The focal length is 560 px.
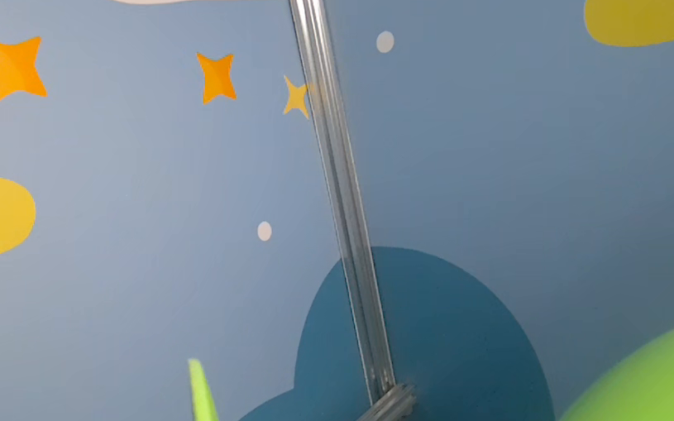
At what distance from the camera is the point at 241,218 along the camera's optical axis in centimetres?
72.1

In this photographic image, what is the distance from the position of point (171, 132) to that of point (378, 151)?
312 mm

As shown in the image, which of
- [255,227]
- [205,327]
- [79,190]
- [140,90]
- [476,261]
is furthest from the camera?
[476,261]

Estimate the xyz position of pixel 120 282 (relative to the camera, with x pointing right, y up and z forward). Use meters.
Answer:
(-0.239, -0.075, 0.575)

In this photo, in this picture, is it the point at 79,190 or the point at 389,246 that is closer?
the point at 79,190

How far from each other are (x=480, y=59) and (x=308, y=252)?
1.035ft

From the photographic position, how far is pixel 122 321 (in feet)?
1.881

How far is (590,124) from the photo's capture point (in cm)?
67.6

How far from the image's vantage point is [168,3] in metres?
0.650

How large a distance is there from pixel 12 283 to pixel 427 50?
1.807 ft

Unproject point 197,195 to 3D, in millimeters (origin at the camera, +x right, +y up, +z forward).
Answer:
(-174, 13, 668)

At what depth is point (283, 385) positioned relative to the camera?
767 millimetres

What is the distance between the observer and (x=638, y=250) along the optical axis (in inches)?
26.67

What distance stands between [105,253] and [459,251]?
473 mm

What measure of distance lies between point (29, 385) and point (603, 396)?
1.736 ft

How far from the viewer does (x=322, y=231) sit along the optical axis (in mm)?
852

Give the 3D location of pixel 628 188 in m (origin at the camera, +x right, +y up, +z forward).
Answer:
(0.300, 0.014, 0.669)

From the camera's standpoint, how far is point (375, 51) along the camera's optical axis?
80.1 cm

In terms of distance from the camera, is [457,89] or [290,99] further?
[290,99]

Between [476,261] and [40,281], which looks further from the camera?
[476,261]

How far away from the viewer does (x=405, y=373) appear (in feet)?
2.957

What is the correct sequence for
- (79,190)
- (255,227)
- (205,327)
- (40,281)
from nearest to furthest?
(40,281) < (79,190) < (205,327) < (255,227)

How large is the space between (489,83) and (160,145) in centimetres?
39.3
